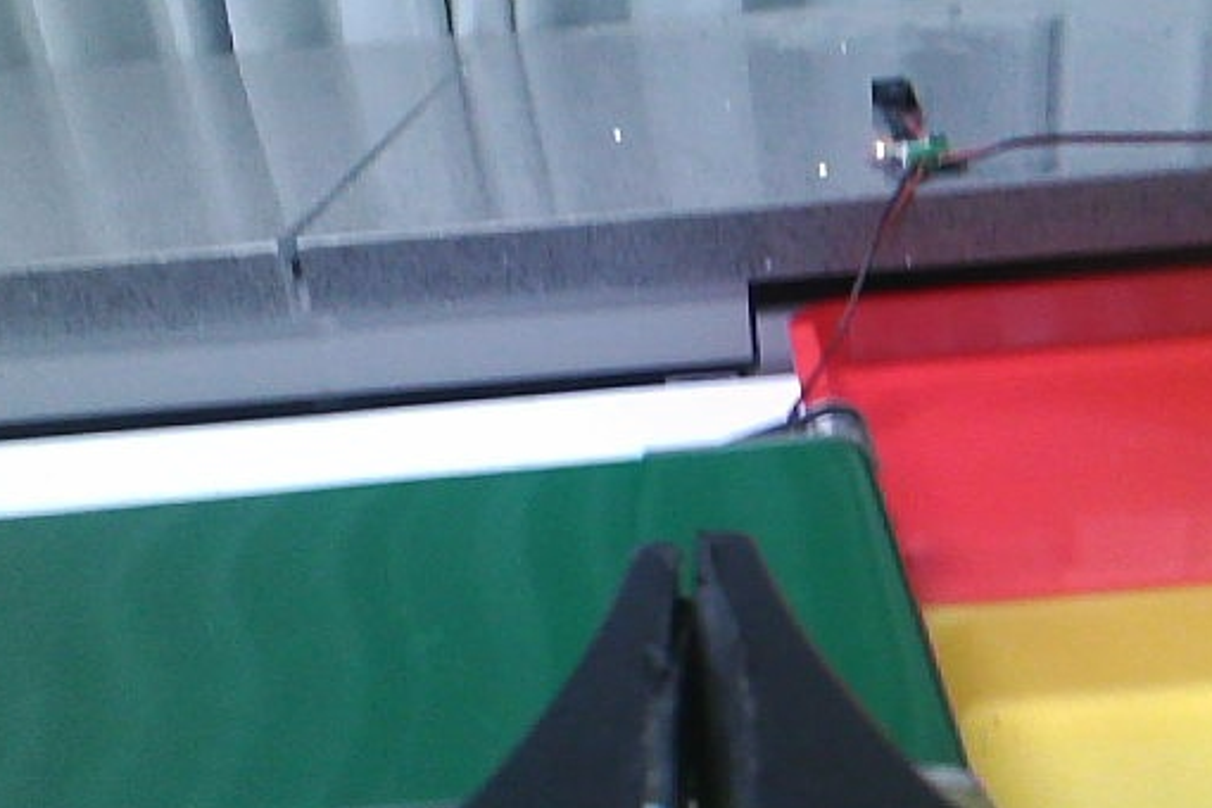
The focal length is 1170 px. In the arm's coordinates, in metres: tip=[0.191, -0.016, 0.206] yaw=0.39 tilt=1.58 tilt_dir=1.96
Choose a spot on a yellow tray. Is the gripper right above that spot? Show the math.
Yellow tray: at (1206, 745)
Going straight down, the gripper lands: below the picture
Offset right in the picture ≈ 0.133 m
Offset up in the picture ≈ 0.185 m
Picture right, in the arm's axes = (cos(yaw), sin(yaw)) = (cos(0.39), sin(0.39)) = (0.925, 0.380)
Picture up, in the arm's axes = (-sin(yaw), cos(yaw)) = (-0.380, 0.925)
Move = offset right * picture right + offset up * picture up = 0.133 * (0.925, 0.380) + 0.185 * (-0.380, 0.925) = (0.053, 0.222) m
New position = tip + move = (0.191, -0.016) + (0.053, 0.222) = (0.244, 0.206) m
Distance to move = sqrt(0.053^2 + 0.222^2) = 0.228 m
Lined up (within 0.02 m)? 0.228 >= 0.02, so no
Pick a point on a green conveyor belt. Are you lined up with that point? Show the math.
Green conveyor belt: at (314, 654)
Going straight down, the gripper lands: below the picture
Offset right in the picture ≈ -0.116 m
Offset up in the picture ≈ 0.170 m
Picture right, in the arm's axes = (cos(yaw), sin(yaw)) = (cos(0.39), sin(0.39)) = (0.925, 0.380)
Picture up, in the arm's axes = (-sin(yaw), cos(yaw)) = (-0.380, 0.925)
Move = offset right * picture right + offset up * picture up = -0.116 * (0.925, 0.380) + 0.170 * (-0.380, 0.925) = (-0.172, 0.113) m
New position = tip + move = (0.191, -0.016) + (-0.172, 0.113) = (0.019, 0.097) m
Distance to move = sqrt((-0.172)^2 + 0.113^2) = 0.206 m
Lined up (within 0.02 m)? 0.206 >= 0.02, so no
